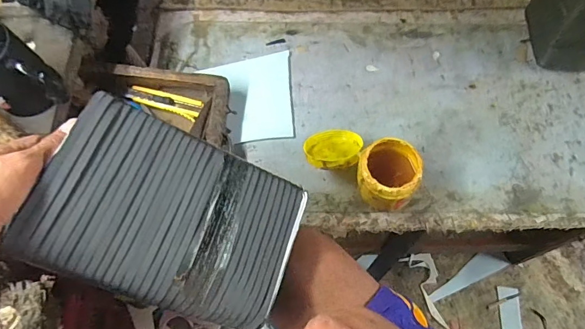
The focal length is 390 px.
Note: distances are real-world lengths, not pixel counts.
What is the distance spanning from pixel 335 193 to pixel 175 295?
1.101ft

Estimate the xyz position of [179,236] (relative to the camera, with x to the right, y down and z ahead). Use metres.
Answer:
(-0.102, 0.067, 0.374)

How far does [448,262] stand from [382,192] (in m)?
0.588

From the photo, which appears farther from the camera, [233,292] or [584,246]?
[584,246]

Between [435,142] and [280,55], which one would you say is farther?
[280,55]

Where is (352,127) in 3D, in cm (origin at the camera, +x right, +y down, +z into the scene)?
(10.9, -6.6, 69.3)

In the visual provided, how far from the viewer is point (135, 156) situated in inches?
15.09

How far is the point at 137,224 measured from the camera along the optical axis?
366mm

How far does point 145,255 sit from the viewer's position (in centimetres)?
36.1

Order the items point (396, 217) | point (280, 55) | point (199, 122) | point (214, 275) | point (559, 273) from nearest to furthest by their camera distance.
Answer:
point (214, 275)
point (396, 217)
point (199, 122)
point (280, 55)
point (559, 273)

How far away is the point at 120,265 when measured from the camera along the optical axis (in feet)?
1.157

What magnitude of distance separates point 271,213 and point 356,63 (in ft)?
1.444

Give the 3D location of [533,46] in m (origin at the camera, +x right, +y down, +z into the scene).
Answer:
(0.466, -0.228, 0.713)

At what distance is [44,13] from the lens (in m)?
0.581

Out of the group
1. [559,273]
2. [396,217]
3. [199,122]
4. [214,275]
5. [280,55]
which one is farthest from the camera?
[559,273]

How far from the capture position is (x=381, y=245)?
0.922 metres

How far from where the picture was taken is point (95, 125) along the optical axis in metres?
0.377

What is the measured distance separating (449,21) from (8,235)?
773mm

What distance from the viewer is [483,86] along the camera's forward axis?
2.293 ft

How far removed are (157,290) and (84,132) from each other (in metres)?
0.154

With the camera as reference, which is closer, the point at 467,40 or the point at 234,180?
the point at 234,180

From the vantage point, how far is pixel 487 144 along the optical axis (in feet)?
2.136

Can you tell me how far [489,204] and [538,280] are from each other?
0.550 metres
